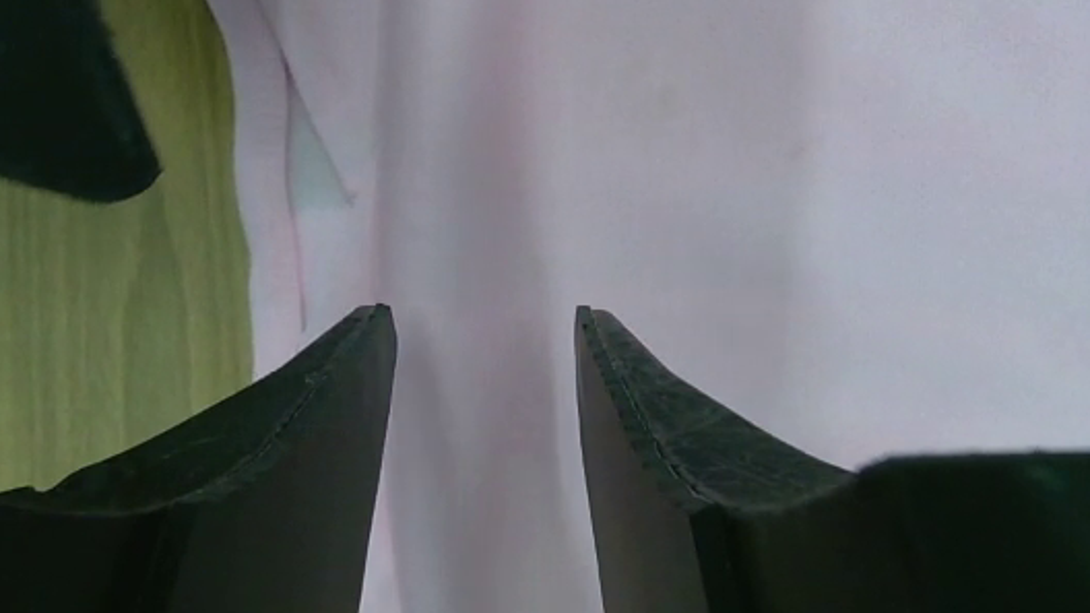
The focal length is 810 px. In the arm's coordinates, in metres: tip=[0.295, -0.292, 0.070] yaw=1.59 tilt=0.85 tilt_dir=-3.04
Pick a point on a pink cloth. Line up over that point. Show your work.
Pink cloth: pixel (777, 100)
Where the gripper would land: (510, 289)
Gap right in the image ≈ 0.065 m
Gap up in the image ≈ 0.046 m
Image right, in the arm's axes = (cos(yaw), sin(yaw)) = (cos(1.59), sin(1.59)) = (-0.019, 1.000)
Image up, in the arm's axes = (-sin(yaw), cos(yaw)) = (-1.000, -0.019)
Move = gap right × image right + gap up × image up = 0.065 × (-0.019, 1.000) + 0.046 × (-1.000, -0.019) = (-0.047, 0.064) m
Goal = tip + move = (0.295, -0.292) + (-0.047, 0.064) = (0.248, -0.228) m
Length of the move = √((-0.047)² + 0.064²) = 0.079 m
Lined up already (within 0.02 m)? 0.079 ≥ 0.02, so no
